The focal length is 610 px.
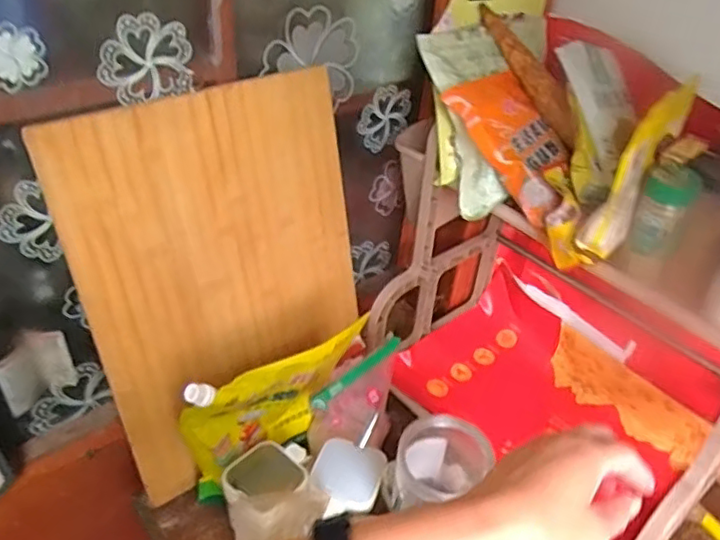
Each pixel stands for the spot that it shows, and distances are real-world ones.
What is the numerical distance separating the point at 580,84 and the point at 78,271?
507 mm

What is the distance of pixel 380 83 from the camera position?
76.6 centimetres

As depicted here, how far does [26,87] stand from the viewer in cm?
50.7

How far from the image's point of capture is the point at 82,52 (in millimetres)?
523

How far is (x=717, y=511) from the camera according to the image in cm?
75.4

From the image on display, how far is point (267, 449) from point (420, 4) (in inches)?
21.57

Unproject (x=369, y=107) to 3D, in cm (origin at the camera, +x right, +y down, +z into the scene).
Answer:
(1.2, -20.6, 77.5)

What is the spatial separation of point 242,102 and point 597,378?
22.67 inches

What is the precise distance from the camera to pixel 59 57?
51.4 cm

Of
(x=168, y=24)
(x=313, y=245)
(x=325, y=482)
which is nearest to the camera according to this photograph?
(x=168, y=24)

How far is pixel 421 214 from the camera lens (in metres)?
0.753

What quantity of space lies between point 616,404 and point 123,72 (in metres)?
0.717

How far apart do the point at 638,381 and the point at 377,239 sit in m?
0.410

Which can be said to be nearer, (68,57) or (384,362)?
(68,57)

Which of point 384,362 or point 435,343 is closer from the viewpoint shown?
point 384,362

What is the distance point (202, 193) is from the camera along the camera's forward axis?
0.629m

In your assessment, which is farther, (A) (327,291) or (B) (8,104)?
(A) (327,291)

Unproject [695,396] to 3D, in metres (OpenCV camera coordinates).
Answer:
(0.410, 0.155, 0.748)

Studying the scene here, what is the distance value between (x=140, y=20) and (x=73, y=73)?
0.245 ft

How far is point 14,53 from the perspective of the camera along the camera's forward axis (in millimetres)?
486

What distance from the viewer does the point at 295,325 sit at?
757mm

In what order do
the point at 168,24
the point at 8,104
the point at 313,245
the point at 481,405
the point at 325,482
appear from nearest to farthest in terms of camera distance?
the point at 8,104
the point at 168,24
the point at 325,482
the point at 313,245
the point at 481,405

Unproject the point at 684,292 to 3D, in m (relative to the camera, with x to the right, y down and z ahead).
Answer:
(0.303, 0.021, 0.572)
